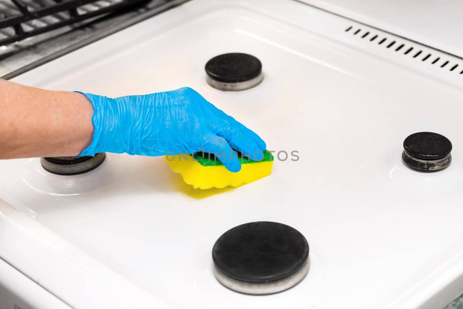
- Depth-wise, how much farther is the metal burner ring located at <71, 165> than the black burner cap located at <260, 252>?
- 0.129 m
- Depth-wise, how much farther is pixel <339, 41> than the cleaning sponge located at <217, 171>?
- 0.177 m
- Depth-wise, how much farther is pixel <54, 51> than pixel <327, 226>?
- 0.212 m
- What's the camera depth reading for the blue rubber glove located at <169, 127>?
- 0.746 m
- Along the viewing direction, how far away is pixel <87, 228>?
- 0.721 m
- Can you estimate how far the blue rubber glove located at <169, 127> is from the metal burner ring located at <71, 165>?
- 0.116 m
